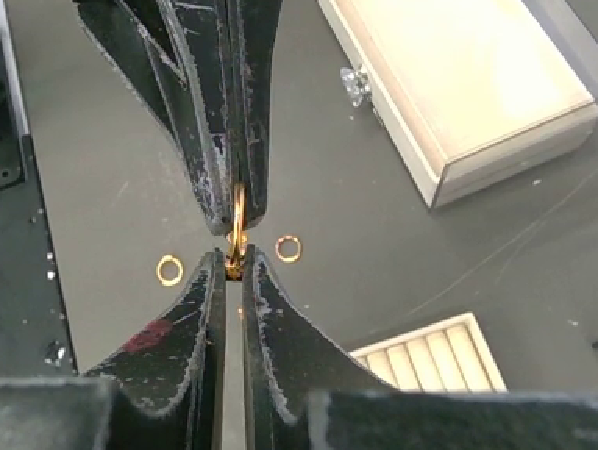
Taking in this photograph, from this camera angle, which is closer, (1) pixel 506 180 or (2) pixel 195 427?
(2) pixel 195 427

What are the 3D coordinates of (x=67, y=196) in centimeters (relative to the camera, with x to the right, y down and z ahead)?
(-20.9, -2.6, 53.9)

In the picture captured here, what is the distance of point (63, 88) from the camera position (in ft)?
1.887

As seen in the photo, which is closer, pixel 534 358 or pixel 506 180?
pixel 534 358

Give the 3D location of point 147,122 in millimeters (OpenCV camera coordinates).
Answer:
(-141, -95, 555)

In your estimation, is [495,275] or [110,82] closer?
[495,275]

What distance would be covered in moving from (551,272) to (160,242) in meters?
0.314

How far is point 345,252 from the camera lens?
0.504 m

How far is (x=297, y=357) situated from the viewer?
0.086m

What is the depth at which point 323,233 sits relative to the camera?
1.673 feet

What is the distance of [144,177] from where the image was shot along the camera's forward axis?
1.766 feet

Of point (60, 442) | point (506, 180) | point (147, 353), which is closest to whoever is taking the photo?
point (60, 442)

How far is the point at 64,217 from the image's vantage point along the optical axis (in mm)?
533

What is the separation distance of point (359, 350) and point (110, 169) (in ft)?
0.892

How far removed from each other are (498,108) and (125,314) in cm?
34.1

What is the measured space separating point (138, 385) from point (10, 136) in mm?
554

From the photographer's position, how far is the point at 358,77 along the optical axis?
0.496 metres

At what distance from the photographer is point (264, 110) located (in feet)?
0.460

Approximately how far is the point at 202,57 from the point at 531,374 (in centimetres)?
41.2

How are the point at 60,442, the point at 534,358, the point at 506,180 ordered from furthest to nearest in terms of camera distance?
1. the point at 506,180
2. the point at 534,358
3. the point at 60,442

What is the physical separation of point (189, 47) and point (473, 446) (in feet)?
0.358

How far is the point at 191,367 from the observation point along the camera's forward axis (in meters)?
0.079

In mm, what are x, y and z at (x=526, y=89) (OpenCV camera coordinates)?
(178, -106, 486)
